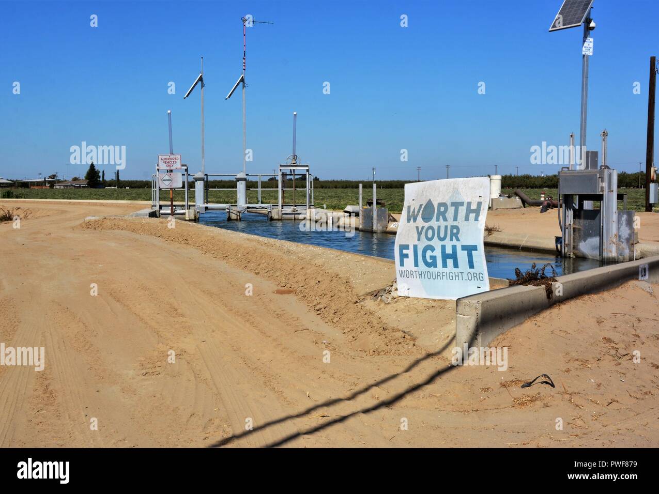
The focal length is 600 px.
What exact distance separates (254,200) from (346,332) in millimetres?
50392

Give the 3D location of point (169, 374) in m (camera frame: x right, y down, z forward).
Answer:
(-1.75, 1.39, 6.56)

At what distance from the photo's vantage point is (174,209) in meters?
32.0

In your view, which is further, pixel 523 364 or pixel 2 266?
pixel 2 266

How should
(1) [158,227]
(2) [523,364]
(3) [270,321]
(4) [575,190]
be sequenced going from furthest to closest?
(1) [158,227] > (4) [575,190] > (3) [270,321] > (2) [523,364]

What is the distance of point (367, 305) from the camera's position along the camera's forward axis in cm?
914

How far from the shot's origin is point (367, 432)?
5.05 metres

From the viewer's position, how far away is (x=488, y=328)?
6.74 m

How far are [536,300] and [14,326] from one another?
6916mm

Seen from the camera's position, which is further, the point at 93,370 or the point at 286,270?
the point at 286,270

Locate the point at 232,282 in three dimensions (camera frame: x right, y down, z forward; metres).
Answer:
(-1.80, 0.67, 11.20)

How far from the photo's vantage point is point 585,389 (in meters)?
5.86

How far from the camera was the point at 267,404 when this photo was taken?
572cm

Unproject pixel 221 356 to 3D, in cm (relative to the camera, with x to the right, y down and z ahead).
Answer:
(-130, 131, 719)

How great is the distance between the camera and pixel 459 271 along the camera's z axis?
800 centimetres

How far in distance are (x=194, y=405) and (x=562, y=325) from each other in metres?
4.39

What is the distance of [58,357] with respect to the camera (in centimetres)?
707

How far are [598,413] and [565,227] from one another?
1127 cm

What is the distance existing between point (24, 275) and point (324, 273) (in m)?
5.93

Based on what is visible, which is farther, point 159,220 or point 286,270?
point 159,220

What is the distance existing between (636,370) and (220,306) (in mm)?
5849

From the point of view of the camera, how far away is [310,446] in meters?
4.77

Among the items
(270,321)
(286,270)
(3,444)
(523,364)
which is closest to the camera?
(3,444)
